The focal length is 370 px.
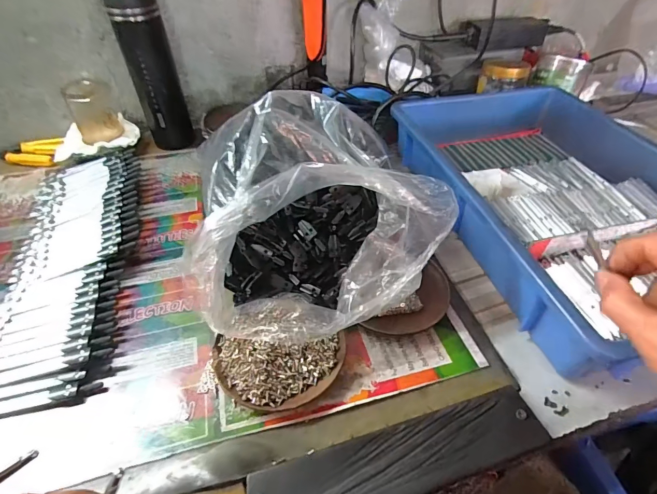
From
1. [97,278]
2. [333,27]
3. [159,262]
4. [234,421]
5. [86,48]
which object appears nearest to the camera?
[234,421]

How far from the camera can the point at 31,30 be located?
1.633 ft

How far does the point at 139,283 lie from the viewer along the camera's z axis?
0.407 metres

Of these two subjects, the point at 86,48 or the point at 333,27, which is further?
the point at 333,27

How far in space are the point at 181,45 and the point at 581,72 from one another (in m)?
0.636

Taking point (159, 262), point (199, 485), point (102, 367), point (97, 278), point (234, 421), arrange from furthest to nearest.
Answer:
point (159, 262)
point (97, 278)
point (102, 367)
point (234, 421)
point (199, 485)

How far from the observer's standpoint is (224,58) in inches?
23.81

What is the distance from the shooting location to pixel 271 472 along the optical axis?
27.1cm

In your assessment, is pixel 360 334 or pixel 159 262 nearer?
pixel 360 334

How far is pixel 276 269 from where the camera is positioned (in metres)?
0.389

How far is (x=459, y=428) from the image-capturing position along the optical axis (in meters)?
0.291

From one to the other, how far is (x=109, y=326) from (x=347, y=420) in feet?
0.789

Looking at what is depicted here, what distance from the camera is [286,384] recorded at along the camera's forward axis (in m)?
0.312

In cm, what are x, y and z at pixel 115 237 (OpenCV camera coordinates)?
(-23.4, -1.1, 41.1)

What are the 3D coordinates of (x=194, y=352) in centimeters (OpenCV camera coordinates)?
(-12.5, 9.9, 34.9)

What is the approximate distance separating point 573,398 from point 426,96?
0.457 meters

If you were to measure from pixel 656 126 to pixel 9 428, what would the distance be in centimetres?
102.9

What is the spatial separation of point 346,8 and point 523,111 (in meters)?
0.340

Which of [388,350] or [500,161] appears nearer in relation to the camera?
[388,350]

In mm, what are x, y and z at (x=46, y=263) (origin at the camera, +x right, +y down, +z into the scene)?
(-305, 18, 405)

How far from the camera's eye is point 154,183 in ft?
1.740

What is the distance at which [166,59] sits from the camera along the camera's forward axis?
52.8 centimetres

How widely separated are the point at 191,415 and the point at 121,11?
48.5cm
